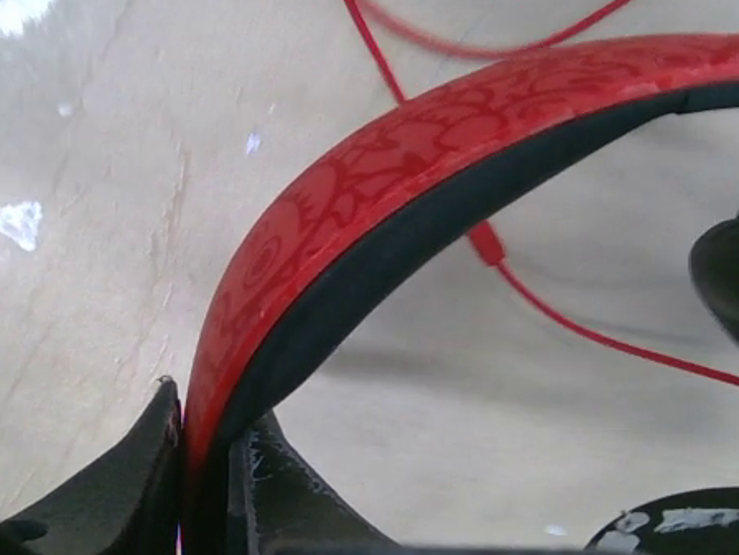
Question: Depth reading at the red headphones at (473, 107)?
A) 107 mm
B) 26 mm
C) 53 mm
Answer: A

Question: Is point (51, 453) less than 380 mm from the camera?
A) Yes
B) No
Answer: A

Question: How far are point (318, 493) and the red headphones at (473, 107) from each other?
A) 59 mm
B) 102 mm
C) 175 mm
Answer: A

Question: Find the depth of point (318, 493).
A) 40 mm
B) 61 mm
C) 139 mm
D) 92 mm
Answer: D

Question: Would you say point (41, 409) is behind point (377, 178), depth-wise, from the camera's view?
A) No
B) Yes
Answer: B

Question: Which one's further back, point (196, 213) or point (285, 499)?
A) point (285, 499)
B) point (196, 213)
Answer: B

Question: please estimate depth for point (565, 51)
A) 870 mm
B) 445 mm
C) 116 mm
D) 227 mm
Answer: C

